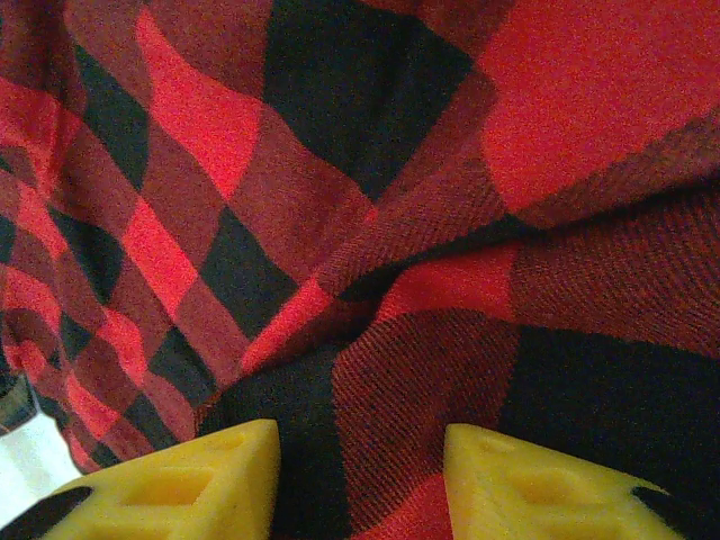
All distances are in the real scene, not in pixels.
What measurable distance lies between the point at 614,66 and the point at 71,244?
21.6cm

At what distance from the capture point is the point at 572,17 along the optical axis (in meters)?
0.07

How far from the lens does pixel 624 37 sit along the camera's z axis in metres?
0.07

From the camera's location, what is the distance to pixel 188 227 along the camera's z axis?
0.512ft

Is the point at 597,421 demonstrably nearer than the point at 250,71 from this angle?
Yes

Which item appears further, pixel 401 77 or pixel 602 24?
pixel 401 77

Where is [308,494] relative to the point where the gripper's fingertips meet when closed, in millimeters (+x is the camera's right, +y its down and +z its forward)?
(-11, 11, 0)

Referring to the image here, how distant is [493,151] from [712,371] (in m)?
0.05

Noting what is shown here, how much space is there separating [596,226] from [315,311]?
0.202 feet

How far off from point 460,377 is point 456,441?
1.4 cm

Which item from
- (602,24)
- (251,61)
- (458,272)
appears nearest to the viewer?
(602,24)

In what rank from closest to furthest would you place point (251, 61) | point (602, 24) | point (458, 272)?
1. point (602, 24)
2. point (458, 272)
3. point (251, 61)

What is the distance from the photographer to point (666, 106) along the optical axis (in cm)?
6.6

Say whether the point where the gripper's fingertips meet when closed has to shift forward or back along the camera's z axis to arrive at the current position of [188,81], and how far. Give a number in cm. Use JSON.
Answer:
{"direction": "forward", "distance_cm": 3.3}

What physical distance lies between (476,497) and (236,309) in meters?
0.11

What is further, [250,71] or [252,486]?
[250,71]

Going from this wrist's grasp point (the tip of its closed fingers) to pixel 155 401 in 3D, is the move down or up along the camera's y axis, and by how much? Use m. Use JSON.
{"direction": "down", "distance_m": 0.029}

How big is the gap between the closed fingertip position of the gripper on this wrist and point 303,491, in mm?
16

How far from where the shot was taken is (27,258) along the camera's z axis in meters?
0.25

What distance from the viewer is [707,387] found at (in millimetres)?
75

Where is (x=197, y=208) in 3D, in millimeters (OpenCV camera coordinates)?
(-55, -22, 149)

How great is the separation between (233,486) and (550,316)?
0.206 feet

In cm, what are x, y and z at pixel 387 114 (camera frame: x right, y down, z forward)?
(0.6, -3.5, 9.6)

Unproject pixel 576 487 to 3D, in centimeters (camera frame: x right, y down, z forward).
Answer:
(3.3, 3.3, 6.7)

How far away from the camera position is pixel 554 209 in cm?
7.6

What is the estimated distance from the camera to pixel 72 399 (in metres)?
0.27

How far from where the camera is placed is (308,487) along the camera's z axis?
0.09m
